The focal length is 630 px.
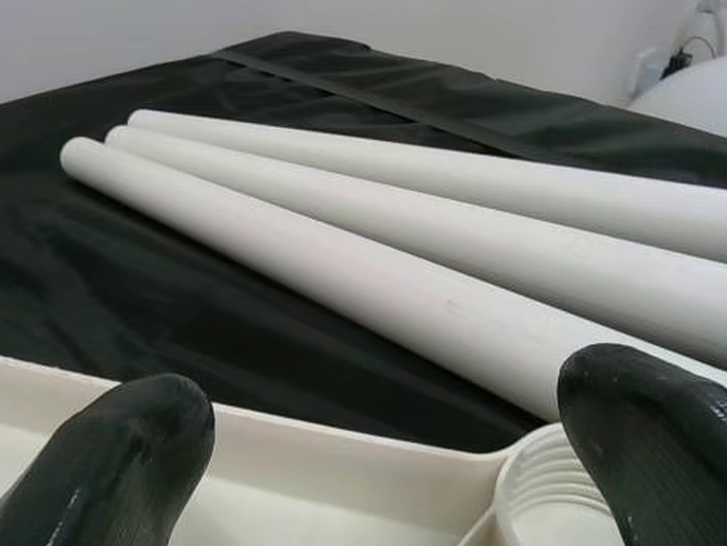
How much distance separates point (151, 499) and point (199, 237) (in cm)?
23.8

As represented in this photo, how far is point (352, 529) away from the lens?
0.162 meters

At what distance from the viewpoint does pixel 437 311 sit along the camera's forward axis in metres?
0.232

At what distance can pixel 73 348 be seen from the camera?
24.0 centimetres

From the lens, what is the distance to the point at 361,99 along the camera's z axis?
1.569 ft

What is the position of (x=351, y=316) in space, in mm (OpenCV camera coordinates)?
(-5, 18, 254)

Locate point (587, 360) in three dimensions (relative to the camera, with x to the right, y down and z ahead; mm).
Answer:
(34, 13, 96)

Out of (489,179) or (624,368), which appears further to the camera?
(489,179)

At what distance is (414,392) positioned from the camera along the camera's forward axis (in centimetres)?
22.6

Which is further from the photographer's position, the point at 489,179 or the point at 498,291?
the point at 489,179

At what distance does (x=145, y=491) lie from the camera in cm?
7.4

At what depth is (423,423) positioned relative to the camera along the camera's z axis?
0.214 m

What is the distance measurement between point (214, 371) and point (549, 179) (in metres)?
0.177

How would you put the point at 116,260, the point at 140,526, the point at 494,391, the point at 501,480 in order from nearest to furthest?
the point at 140,526
the point at 501,480
the point at 494,391
the point at 116,260

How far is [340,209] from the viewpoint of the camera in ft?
0.947

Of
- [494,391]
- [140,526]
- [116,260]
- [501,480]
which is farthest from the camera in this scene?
[116,260]

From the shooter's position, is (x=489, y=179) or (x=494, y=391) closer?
(x=494, y=391)

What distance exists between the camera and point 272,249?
0.275m

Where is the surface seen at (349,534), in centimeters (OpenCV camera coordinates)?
(-0.4, 6.8, 16.1)

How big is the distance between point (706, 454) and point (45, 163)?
40.0 centimetres

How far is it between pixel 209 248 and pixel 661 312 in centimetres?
19.7

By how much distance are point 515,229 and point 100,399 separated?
0.673 ft

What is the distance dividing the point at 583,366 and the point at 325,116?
0.378m
